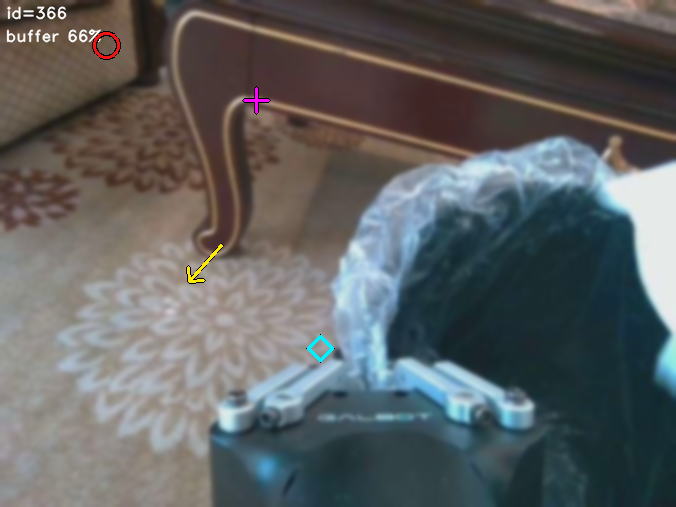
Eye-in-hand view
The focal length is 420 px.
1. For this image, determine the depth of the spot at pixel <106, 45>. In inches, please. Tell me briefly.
The spot at pixel <106, 45> sits about 41.9 inches away.
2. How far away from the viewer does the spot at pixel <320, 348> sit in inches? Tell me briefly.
Close to 26.7 inches.
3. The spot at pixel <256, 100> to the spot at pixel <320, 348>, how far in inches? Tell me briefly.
Around 15.4 inches, point to point.
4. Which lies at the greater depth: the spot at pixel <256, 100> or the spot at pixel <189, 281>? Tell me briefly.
the spot at pixel <189, 281>
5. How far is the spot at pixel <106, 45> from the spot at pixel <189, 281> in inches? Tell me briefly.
Somewhere around 29.9 inches.
